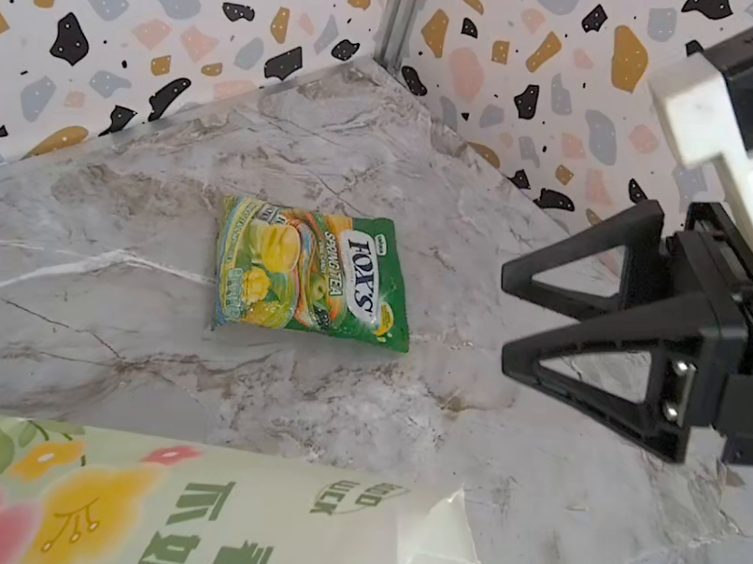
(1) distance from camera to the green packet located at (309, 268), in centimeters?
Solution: 50.8
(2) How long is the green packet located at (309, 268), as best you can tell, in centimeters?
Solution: 15.9
